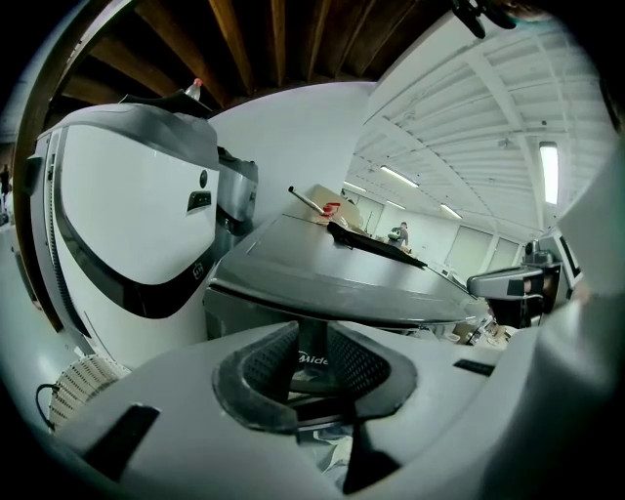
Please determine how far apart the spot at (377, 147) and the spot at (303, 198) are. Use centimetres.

285 cm

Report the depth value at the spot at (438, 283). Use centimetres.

30 cm

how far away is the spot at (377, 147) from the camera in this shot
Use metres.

2.54 m

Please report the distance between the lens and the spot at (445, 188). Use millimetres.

2880 mm

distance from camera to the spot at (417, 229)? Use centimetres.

494 cm

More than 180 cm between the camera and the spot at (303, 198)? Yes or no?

No

